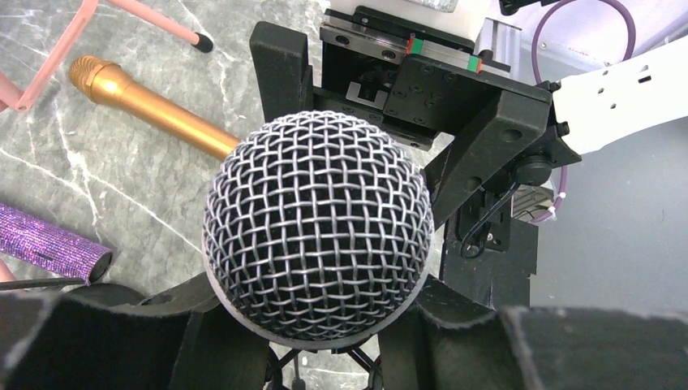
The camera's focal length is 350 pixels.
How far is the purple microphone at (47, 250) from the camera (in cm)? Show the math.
Real size ≈ 3.7 cm
Endpoints: (41, 266), (57, 227)
Size in pixels = sqrt((57 - 41)^2 + (266 - 227)^2) = 42 px
Depth = focal length * real size / size in pixels = 350 * 3.7 / 42 = 30.8 cm
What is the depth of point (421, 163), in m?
0.463
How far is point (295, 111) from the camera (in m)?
0.159
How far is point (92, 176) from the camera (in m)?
0.376
